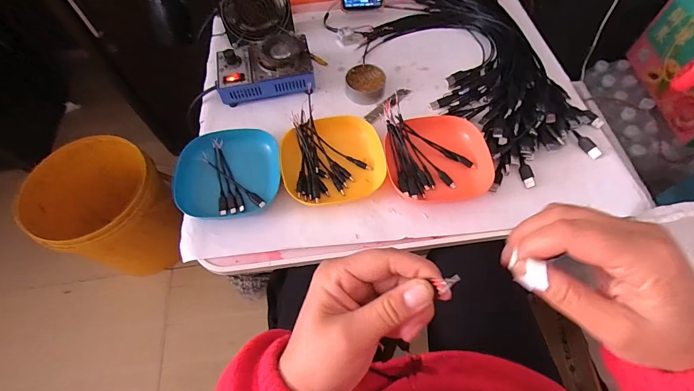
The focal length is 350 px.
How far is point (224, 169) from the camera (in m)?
0.475
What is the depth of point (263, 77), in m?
0.537
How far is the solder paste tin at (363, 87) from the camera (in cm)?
56.6
